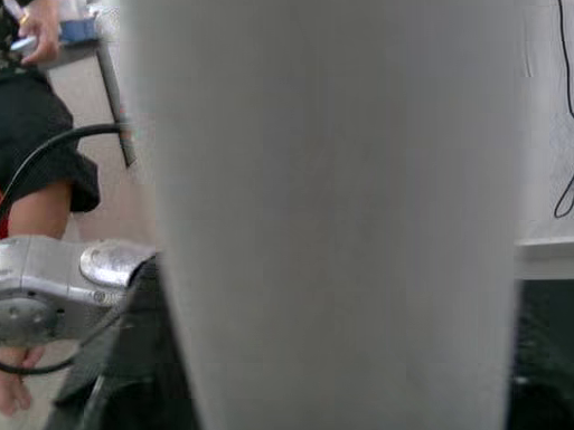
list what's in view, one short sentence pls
A big blurry grey-white object up close, a silver robotic-looking part, black cables, and part of a person in dark shorts.
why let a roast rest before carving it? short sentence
Resting lets the juices settle so less runs out when you cut it.
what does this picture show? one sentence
A large, out-of-focus pale grey object blocks most of the view, with a metallic jointed part and a person standing at the left.
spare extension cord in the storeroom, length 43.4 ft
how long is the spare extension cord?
43.4 ft
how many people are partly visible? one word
One
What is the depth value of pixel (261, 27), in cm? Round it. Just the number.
5
